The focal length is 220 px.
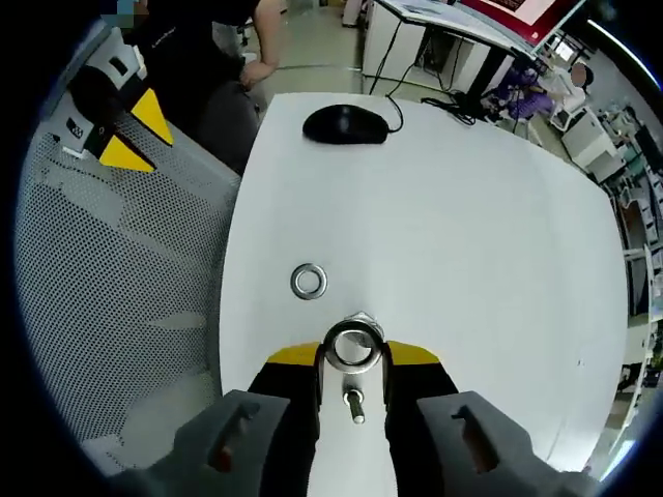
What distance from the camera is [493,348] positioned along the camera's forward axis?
0.645 ft

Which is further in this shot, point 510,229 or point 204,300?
point 510,229

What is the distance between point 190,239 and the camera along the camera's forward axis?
0.19 metres

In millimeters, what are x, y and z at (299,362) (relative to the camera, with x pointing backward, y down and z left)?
(-80, 47, 18)

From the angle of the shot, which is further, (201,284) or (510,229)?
(510,229)

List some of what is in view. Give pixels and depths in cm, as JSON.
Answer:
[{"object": "black mouse", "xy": [345, 125], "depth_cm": 24.4}, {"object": "white table", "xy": [466, 208], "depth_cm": 24.3}, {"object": "loose washer", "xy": [309, 281], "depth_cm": 21.1}, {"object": "metal washer", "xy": [353, 328], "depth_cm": 12.7}]

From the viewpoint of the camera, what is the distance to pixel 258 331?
0.20 meters

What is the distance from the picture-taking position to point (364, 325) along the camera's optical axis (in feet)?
0.42

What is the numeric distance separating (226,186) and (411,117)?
0.28m

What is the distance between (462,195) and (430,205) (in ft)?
0.18

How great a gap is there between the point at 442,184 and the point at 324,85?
1566 millimetres

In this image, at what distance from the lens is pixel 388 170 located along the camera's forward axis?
0.827 ft

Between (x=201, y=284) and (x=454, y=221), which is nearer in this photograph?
(x=201, y=284)

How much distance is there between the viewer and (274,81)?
1.32m

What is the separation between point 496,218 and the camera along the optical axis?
0.24 metres

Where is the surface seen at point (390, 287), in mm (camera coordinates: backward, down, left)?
(-213, 39, -47)

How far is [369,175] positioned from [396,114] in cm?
13.5

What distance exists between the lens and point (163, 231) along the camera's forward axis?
0.16 meters
